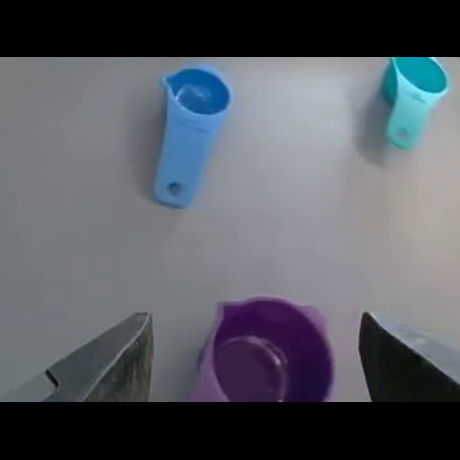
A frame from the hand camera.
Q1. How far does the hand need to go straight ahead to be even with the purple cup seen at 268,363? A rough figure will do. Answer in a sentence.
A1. The purple cup seen at 268,363 lies ahead of the gripper tips, along the gripper axis, by 6 inches.

